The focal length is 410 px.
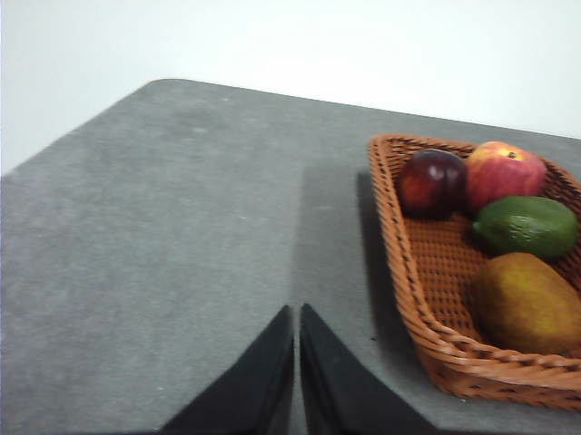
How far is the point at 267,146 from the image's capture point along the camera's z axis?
0.521m

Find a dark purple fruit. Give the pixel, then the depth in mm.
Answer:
[432, 183], 364 mm

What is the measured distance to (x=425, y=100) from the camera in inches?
27.93

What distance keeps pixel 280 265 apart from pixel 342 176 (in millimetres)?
185

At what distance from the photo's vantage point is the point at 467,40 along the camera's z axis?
2.146ft

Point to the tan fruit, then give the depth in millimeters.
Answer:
(528,304), 244 millimeters

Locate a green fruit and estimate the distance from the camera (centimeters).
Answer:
(526, 225), 32.5 centimeters

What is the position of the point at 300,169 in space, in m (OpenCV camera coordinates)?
(0.004, -0.056, 0.475)

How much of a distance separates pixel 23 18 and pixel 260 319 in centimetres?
68.6

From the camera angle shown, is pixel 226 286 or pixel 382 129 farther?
pixel 382 129

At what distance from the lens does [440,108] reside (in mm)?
716

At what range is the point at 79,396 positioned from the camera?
214mm

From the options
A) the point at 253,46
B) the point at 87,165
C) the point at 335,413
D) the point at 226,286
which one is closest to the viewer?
the point at 335,413

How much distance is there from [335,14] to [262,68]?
14.3cm

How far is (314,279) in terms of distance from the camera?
31.6cm

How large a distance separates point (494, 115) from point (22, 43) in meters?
0.804

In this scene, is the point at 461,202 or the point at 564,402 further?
the point at 461,202

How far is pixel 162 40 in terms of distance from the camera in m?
0.674

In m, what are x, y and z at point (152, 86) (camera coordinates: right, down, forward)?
(-0.231, -0.211, 0.664)

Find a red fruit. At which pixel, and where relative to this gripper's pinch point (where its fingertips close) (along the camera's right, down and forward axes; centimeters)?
[505,172], offset (18.1, -7.0, 24.0)

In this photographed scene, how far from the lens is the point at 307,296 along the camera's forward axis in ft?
0.981
